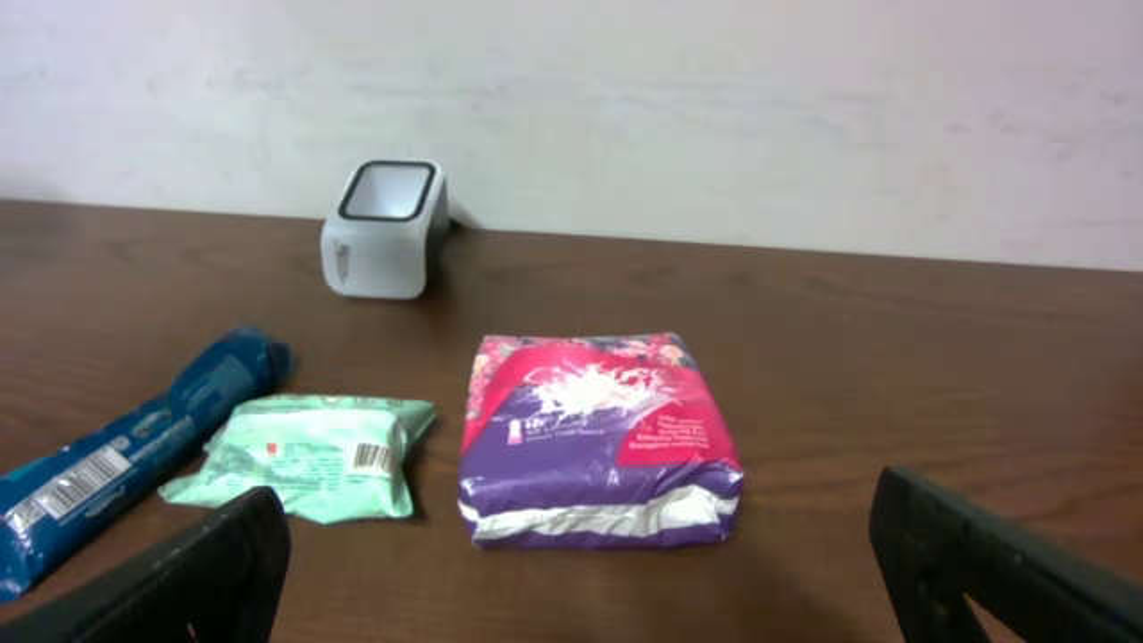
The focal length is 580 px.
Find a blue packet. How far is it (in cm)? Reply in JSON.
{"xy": [65, 493], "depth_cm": 27.5}
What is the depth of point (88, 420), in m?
0.362
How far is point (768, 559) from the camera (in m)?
0.285
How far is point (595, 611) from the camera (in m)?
0.260
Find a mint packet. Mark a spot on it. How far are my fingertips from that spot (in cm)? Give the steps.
Where the fingertips would meet: pixel (565, 532), depth ≈ 9.5 cm
Mint packet: pixel (311, 445), depth ≈ 30.0 cm
Forward = object depth − fingertip depth = 30.0 − 9.5 = 20.5 cm
Right of the fingertips ≈ -13.2 cm
Down from the fingertips ≈ 3.1 cm
Total distance = √(forward² + right² + down²) = √(20.5² + (-13.2)² + 3.1²) = 24.6 cm
